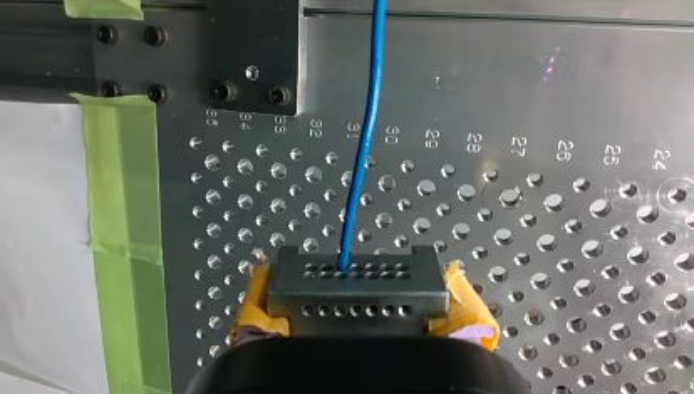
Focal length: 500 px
Looking at the point at 185,319 and the point at 305,146, the camera sits closer to the point at 305,146.
Straight-line distance, the point at 589,351 to the point at 181,133: 9.6 inches.
The point at 622,158 is at a depth of 8.9 inches.
The z-distance from the camera to the point at 181,133 is 11.2 inches.
